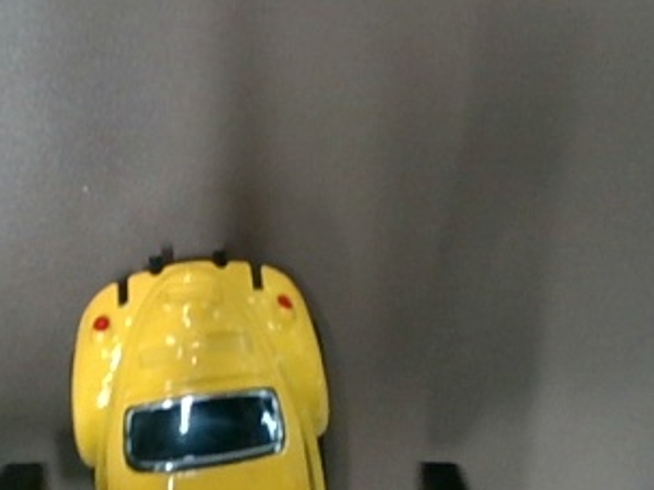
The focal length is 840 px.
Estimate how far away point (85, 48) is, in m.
0.147
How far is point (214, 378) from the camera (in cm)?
13.9
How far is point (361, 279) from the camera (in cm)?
16.3
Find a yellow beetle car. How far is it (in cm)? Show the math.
Position in the image: (199, 376)
Endpoints: (95, 484), (321, 466)
Size in pixels = sqrt((321 - 95)^2 + (484 - 466)^2) = 227 px
Actual size ≈ 3.9 cm
Depth = focal length * actual size / size in pixels = 840 * 3.9 / 227 = 14.4 cm
